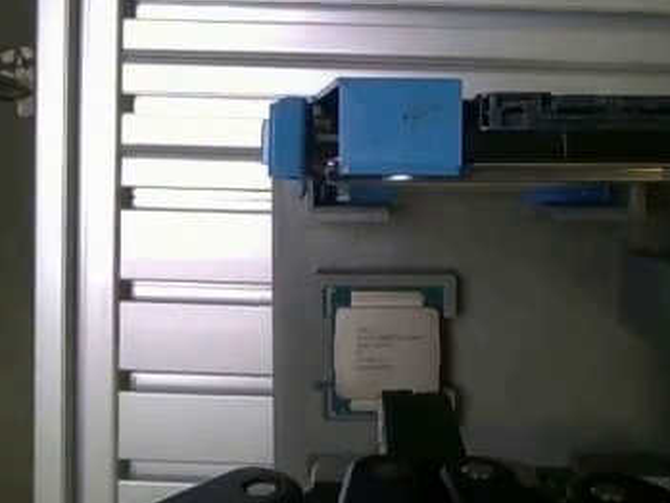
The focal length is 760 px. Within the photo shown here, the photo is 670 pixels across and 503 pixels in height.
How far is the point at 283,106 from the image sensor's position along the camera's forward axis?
5.90 inches

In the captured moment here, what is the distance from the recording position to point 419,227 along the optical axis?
31.0 cm

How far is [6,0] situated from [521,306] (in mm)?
1017

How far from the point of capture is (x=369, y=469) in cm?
11.1

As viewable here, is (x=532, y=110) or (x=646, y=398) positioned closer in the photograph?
(x=532, y=110)

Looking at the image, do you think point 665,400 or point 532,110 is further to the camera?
point 665,400

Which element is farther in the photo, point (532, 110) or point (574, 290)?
point (574, 290)

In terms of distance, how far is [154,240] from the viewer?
323 millimetres

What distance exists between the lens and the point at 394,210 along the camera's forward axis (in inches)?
12.21

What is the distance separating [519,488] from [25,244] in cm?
114.1

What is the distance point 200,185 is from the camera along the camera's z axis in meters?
0.32

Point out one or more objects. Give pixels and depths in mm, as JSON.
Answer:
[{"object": "cpu", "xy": [388, 352], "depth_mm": 303}, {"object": "hard drive", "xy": [542, 143], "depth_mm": 160}]

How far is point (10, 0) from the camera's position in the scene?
107.5cm

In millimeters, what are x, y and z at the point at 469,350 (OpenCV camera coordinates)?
(56, 41, 315)

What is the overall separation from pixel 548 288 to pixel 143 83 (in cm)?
18.9

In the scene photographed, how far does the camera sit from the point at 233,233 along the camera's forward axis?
321mm

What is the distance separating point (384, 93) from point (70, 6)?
21.0 cm

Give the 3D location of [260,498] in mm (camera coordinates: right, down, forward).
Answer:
(-10, 33, 105)
